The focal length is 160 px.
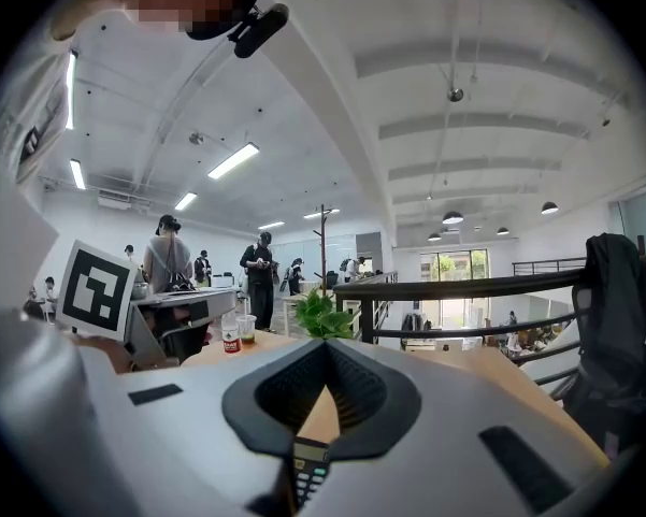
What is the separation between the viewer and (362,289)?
768 millimetres

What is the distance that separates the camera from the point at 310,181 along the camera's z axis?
459.7cm

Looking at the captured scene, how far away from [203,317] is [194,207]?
644.4cm

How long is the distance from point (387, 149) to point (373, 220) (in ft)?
8.817

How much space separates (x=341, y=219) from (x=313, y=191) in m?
1.508

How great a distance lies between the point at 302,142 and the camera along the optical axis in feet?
9.880

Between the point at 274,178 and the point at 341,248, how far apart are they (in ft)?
10.863

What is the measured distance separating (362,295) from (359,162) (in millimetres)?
1389

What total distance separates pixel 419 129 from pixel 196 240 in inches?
279.94

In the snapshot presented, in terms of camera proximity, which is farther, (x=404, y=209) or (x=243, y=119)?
(x=404, y=209)

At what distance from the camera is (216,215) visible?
5349 millimetres

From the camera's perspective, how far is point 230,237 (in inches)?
233.19

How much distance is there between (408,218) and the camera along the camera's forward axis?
6.227m

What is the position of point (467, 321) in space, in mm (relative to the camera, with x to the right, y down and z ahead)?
(6614, 2918, 5716)

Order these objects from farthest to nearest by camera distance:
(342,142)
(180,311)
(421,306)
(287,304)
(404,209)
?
(421,306) > (404,209) > (287,304) > (342,142) > (180,311)

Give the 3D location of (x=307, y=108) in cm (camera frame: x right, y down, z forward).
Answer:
(-25.7, -253.2, 215.0)

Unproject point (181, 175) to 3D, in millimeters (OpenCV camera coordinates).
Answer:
(-3810, -2225, 3266)

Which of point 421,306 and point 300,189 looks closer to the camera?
point 300,189

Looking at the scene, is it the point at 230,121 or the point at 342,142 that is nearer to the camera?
the point at 342,142

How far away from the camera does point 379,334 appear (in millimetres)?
733

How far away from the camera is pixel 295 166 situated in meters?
3.820

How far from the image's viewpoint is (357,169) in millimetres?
1627

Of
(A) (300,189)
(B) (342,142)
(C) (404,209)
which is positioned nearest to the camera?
(B) (342,142)
